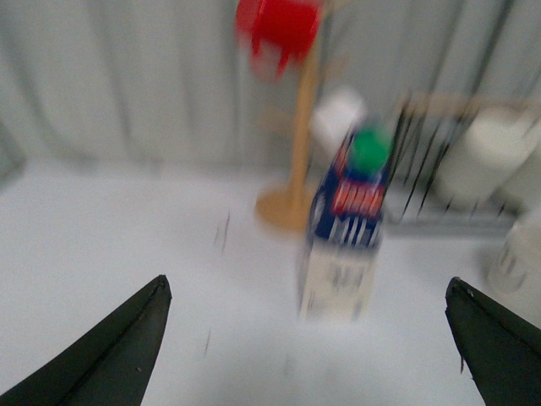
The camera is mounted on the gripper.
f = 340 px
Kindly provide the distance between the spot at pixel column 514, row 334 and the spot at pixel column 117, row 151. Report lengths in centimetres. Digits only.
62.8
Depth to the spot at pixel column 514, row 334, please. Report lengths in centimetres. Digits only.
7.5
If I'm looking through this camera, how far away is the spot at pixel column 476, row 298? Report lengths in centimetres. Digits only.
8.8
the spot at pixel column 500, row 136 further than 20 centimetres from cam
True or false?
true
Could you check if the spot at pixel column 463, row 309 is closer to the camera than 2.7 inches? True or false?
false
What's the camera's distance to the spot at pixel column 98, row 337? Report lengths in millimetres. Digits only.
73
